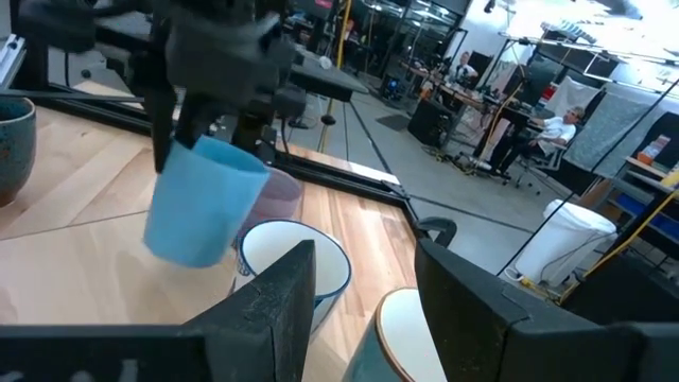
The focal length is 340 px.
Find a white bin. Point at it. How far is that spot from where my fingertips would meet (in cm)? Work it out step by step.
Where the fingertips would meet: pixel (369, 251), depth ≈ 10.9 cm
White bin: pixel (576, 229), depth ≈ 231.5 cm
Forward = object depth − fingertip depth = 231.5 − 10.9 = 220.6 cm
Right of the fingertips ≈ 162.7 cm
Down from the fingertips ≈ 22.8 cm
Total distance = √(forward² + right² + down²) = √(220.6² + 162.7² + 22.8²) = 275.1 cm
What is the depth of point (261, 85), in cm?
21.9
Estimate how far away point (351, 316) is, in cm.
44.1
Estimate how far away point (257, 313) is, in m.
0.060
